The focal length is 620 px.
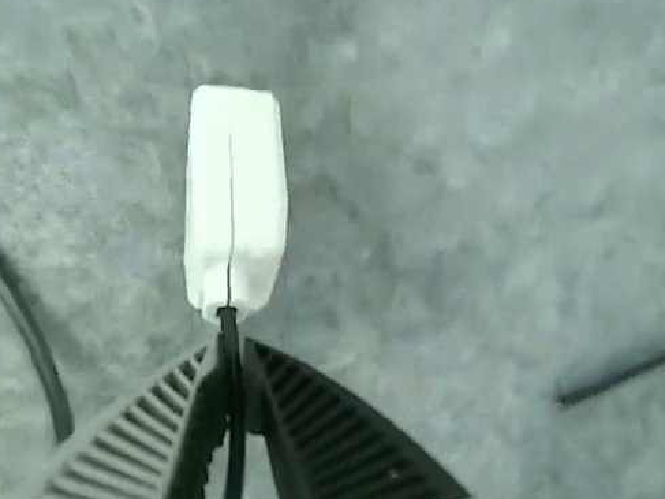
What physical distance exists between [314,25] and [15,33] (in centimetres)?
7.8

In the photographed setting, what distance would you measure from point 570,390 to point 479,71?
9.8 centimetres

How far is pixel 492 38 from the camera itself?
18.2cm

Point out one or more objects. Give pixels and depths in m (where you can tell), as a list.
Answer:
- white outlet socket (235, 203)
- grey desk (514, 120): 0.185 m

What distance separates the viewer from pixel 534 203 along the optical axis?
0.19 meters

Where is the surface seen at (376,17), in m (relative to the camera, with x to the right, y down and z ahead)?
(0.012, -0.065, 0.174)

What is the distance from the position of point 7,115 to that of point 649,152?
7.21 inches

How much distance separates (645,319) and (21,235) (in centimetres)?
18.1

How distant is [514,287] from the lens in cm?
18.7

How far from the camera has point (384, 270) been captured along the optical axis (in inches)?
6.87

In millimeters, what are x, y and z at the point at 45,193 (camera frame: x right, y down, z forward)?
(-73, -14, 154)

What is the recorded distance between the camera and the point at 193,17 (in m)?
0.16

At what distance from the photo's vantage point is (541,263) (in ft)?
0.62

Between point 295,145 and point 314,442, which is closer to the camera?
point 314,442

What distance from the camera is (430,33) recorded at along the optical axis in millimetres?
178

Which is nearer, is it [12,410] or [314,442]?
[314,442]

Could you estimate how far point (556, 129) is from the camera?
0.619 ft
